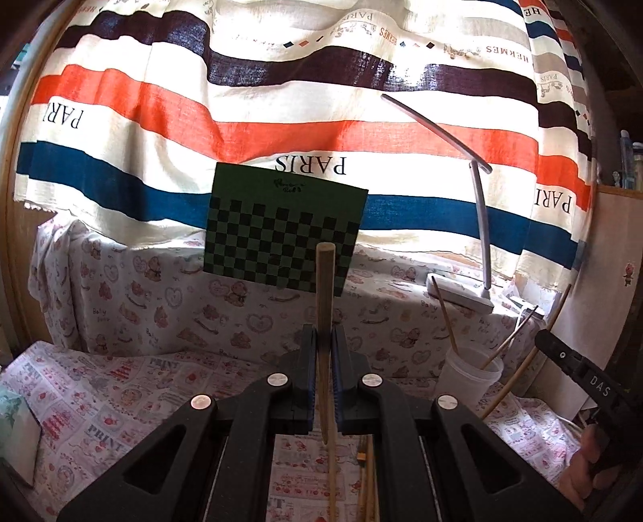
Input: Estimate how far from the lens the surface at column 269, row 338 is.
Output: Roughly 13.1 inches
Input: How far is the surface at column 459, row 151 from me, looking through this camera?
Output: Roughly 14.0 inches
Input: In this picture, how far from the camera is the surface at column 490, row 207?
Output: Roughly 13.5 inches
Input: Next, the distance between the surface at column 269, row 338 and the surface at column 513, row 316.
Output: Roughly 17.9 inches
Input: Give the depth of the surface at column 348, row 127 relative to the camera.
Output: Roughly 15.0 inches
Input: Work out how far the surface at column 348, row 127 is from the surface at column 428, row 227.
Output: Roughly 9.1 inches
